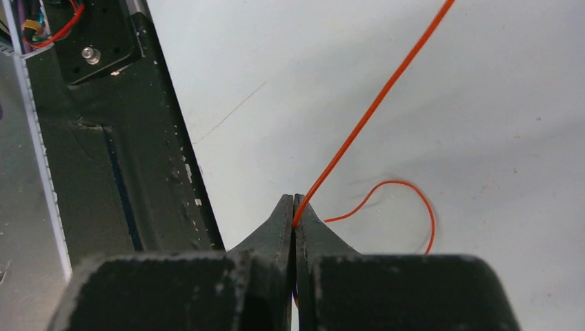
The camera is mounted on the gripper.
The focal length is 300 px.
Let me know the depth of the spot at pixel (310,67). -> 225 millimetres
How far back from the lens is the spot at pixel (170,78)? -> 250 millimetres
is the spot at pixel (378,180) further away than 100 millimetres from cam
True or false? -> true
Give me the range from the camera to the spot at pixel (423,141). -> 205 millimetres
Estimate, in the real 3D scene, the distance from the spot at pixel (310,67) to the spot at pixel (41,285). -> 277 millimetres
depth of the spot at pixel (41,285) -> 238 millimetres
Quick one: depth of the spot at pixel (532,313)? -> 183 millimetres
